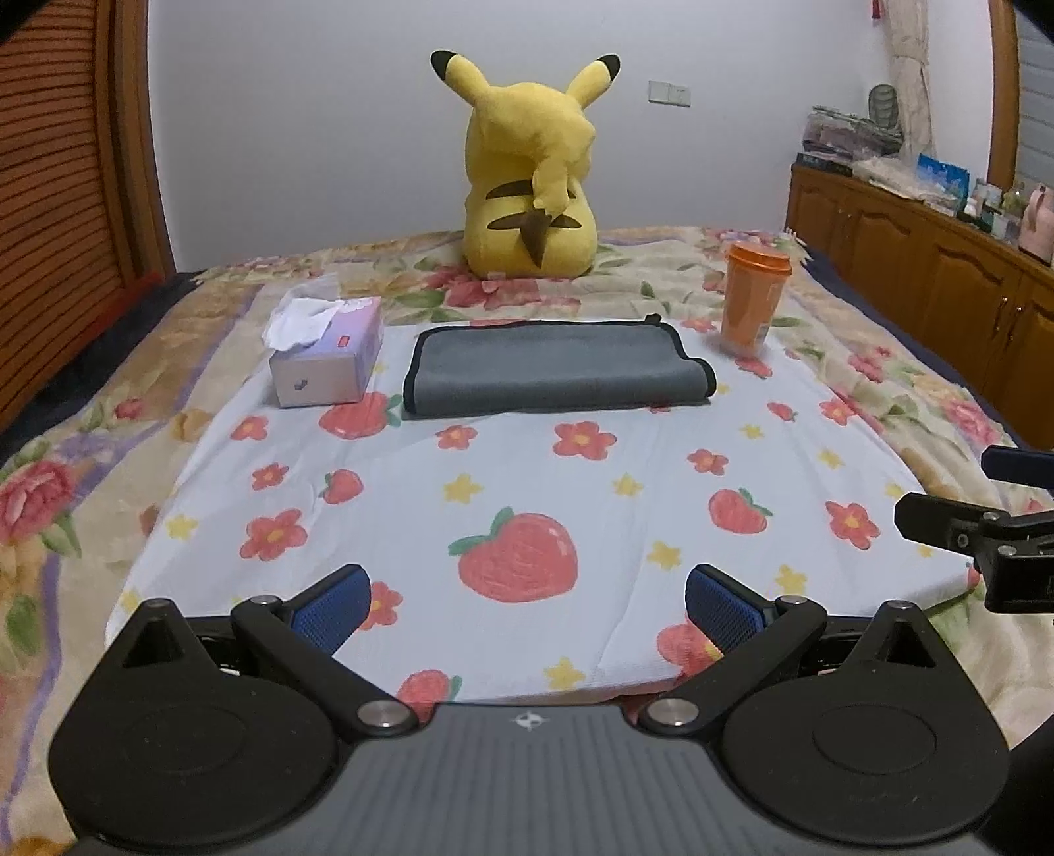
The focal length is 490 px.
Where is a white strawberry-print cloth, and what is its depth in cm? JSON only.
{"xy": [527, 499], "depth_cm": 35.9}
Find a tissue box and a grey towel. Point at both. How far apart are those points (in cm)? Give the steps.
Tissue box: pixel (329, 351), depth ≈ 42.7 cm
Grey towel: pixel (554, 369), depth ≈ 47.9 cm
Difference in the image plane ≈ 21.3 cm
Depth difference = 47.9 - 42.7 = 5.2 cm
Distance = √(difference in the image plane² + depth difference²) = √(21.3² + 5.2²) = 21.9 cm
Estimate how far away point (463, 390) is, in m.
0.437
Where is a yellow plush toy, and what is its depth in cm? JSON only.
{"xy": [530, 170], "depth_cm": 69.9}
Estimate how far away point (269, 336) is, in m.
0.417
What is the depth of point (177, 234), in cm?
142.9
